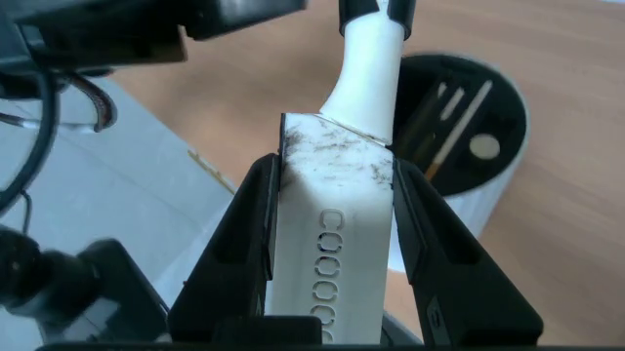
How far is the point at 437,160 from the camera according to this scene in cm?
23.3

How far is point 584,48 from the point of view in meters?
0.475

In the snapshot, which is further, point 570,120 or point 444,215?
point 570,120

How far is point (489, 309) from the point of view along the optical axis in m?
0.068

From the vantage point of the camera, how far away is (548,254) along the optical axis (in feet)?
1.169

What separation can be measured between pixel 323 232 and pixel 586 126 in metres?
0.478

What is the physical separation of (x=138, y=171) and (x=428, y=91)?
1.114 metres

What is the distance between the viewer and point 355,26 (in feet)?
0.405

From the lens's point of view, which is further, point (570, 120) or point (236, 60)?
point (236, 60)

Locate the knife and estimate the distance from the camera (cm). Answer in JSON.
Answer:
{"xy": [337, 234], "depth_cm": 11.9}

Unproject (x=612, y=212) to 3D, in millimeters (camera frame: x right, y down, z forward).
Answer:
(350, 44, 359)

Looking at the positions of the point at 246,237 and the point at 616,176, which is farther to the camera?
the point at 616,176

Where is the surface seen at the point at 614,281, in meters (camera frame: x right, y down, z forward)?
(0.321, 0.113, 0.328)

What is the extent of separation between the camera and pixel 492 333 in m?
0.064

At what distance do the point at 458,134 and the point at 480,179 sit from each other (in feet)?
0.134

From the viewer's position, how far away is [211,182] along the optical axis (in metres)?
1.352

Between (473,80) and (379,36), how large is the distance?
0.172 meters

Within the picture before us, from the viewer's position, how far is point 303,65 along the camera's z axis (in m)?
0.642
